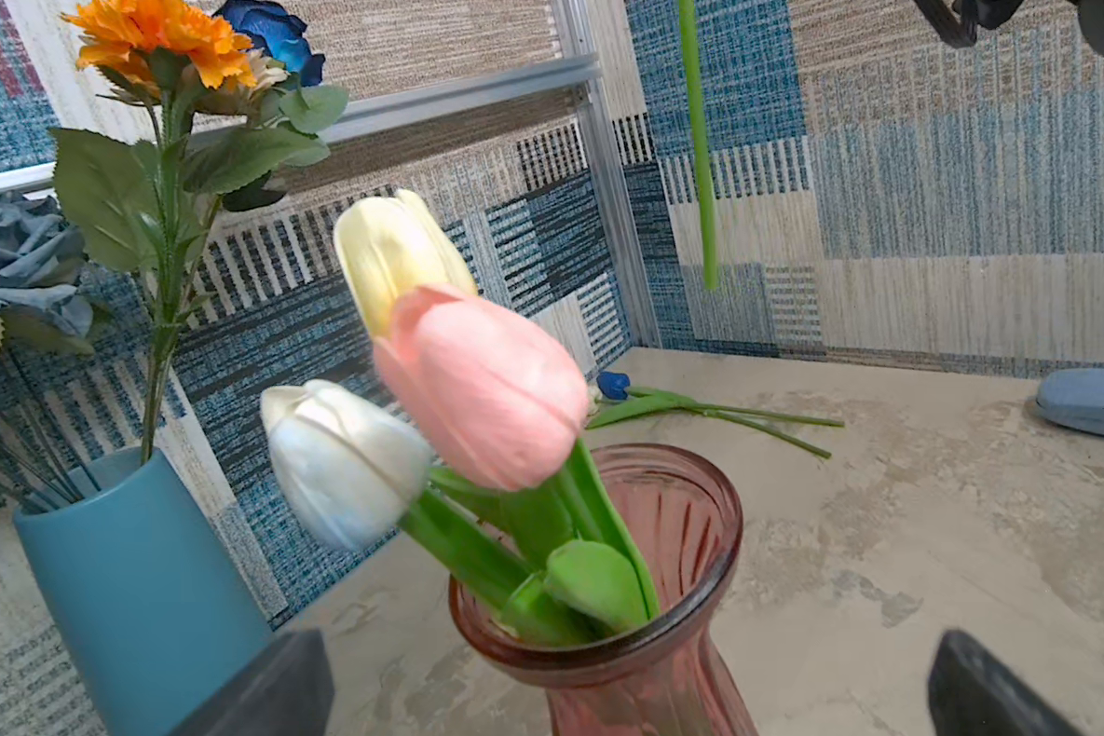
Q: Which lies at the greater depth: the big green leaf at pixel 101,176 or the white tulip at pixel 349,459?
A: I'd go with the big green leaf.
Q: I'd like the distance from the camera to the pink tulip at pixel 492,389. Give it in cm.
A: 12.9 cm from the camera.
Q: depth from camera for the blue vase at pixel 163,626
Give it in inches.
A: Around 14.3 in.
